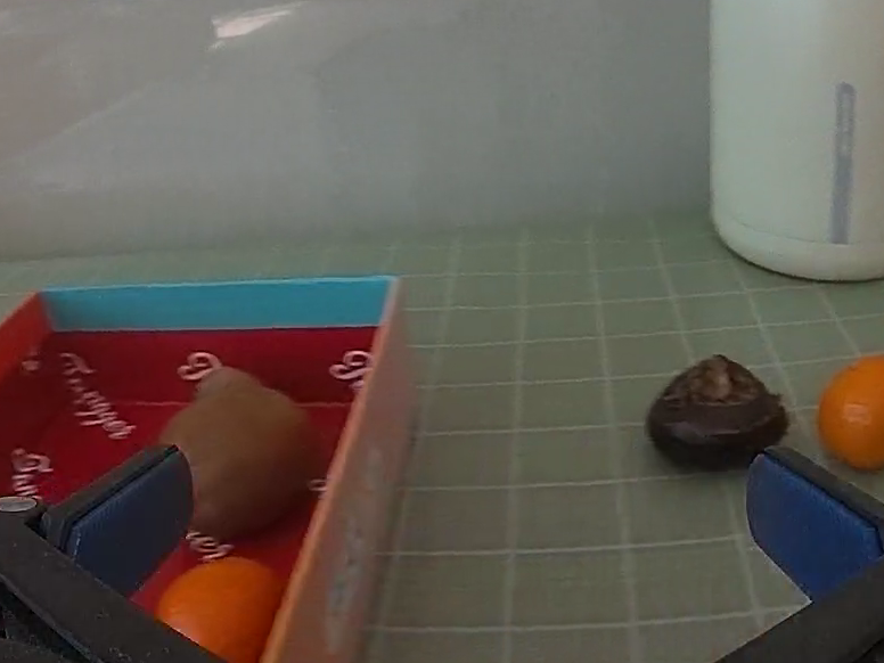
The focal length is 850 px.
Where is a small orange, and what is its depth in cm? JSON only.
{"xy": [872, 411], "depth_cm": 25.0}
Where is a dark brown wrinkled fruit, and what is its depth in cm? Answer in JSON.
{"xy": [718, 411], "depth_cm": 27.3}
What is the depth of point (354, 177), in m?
0.525
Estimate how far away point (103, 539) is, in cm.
10.0
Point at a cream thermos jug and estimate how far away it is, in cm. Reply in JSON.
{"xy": [831, 19], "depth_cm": 34.6}
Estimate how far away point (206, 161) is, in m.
0.529
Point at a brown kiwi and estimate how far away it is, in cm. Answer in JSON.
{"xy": [242, 448], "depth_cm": 25.8}
